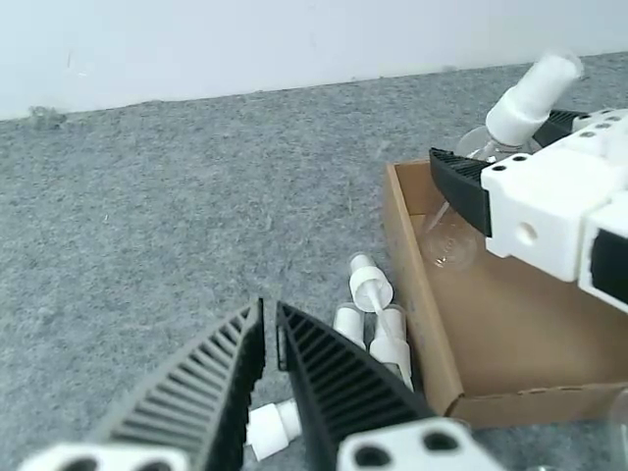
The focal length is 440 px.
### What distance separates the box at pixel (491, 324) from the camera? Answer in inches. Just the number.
12.1

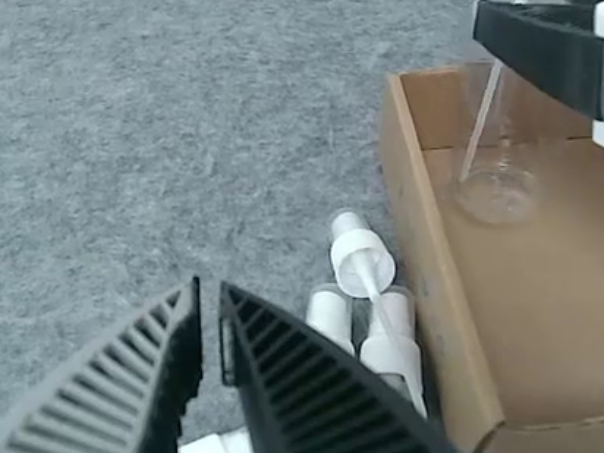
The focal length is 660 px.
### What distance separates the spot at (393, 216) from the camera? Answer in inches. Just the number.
13.9

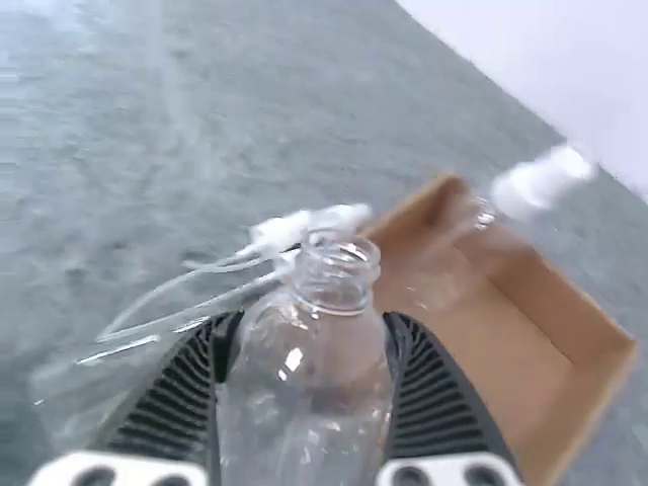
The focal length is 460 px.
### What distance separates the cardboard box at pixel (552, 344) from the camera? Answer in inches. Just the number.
14.5

